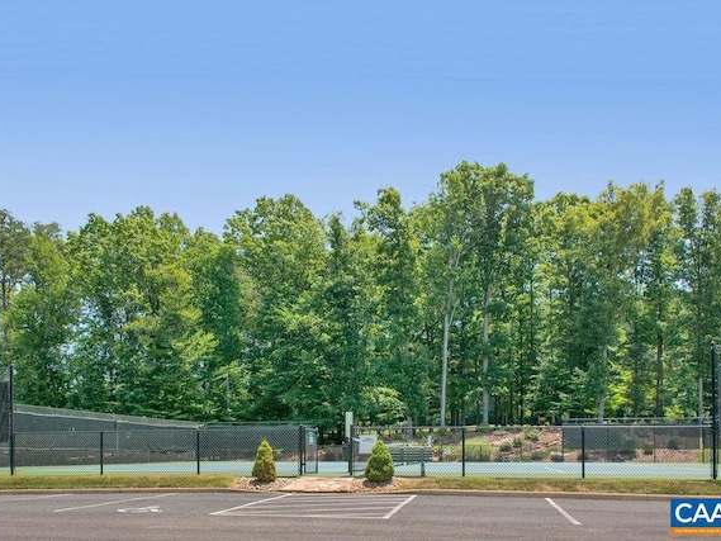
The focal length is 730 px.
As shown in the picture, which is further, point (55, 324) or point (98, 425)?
point (55, 324)

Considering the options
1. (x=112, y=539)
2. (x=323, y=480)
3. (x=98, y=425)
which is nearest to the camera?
(x=112, y=539)

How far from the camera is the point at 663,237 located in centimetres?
5551

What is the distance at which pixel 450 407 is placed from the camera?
60275 mm

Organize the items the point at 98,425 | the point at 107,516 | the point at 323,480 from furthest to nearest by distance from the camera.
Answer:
the point at 98,425, the point at 323,480, the point at 107,516

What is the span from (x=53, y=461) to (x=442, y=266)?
28.8 meters

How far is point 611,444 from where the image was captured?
126 ft

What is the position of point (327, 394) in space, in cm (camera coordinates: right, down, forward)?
(-206, 776, 4560)

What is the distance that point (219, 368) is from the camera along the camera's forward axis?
5086 centimetres

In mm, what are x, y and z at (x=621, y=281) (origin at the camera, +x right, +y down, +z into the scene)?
(18004, 787, 50582)

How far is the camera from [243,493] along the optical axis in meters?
21.8

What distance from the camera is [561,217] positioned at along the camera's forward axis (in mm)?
58153

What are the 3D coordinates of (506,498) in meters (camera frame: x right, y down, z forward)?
(4.04, 6.33, 20.31)

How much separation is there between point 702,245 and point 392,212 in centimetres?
2210

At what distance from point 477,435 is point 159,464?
2285 centimetres

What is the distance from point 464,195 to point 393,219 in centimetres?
535

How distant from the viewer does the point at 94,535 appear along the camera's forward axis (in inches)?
577

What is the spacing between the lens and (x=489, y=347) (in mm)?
53986

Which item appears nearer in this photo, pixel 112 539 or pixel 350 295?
pixel 112 539

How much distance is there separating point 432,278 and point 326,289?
30.6 feet

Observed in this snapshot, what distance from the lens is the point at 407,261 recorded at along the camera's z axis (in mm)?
52448

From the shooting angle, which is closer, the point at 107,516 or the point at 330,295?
the point at 107,516

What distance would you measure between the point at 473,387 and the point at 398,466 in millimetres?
27504
